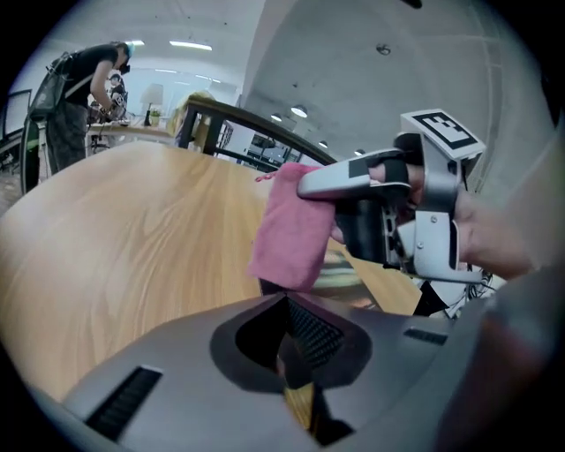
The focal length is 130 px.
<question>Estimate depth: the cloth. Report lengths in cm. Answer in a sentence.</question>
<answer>From the lens, the cloth is about 14.2 centimeters away.</answer>
